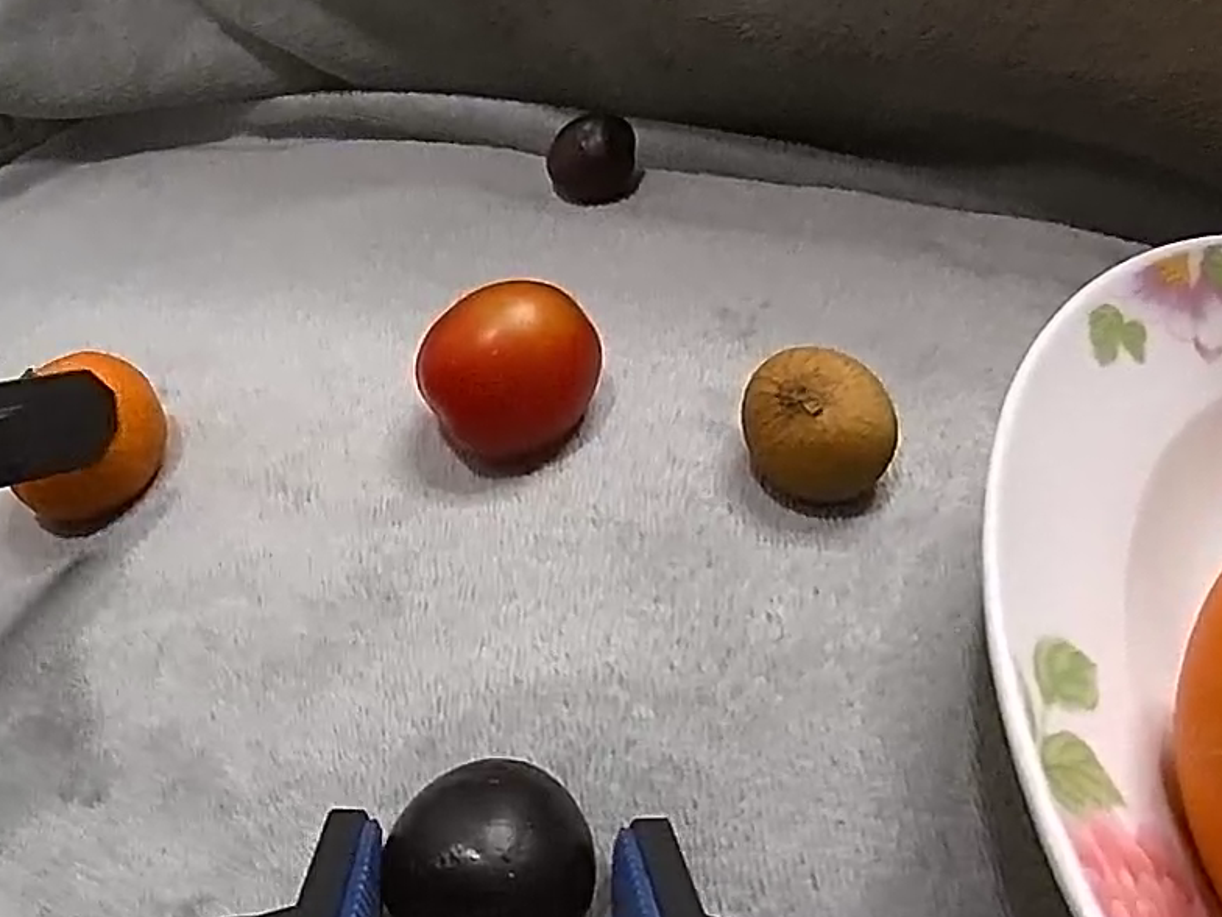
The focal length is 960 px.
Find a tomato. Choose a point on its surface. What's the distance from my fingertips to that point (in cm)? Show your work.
Where the fingertips would meet: at (493, 865), depth ≈ 12.9 cm
Tomato: at (510, 359), depth ≈ 16.2 cm
Forward = object depth − fingertip depth = 16.2 − 12.9 = 3.3 cm
Right of the fingertips ≈ 0.3 cm
Down from the fingertips ≈ -7.8 cm
Total distance = √(forward² + right² + down²) = √(3.3² + 0.3² + (-7.8)²) = 8.5 cm
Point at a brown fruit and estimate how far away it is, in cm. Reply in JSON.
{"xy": [812, 407], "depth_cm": 14.3}
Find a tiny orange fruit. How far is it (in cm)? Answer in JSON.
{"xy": [94, 492], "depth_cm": 18.6}
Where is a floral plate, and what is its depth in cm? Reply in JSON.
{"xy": [1211, 379], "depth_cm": 12.7}
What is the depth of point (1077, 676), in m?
0.10
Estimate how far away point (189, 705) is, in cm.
15.9
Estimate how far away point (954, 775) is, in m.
0.12
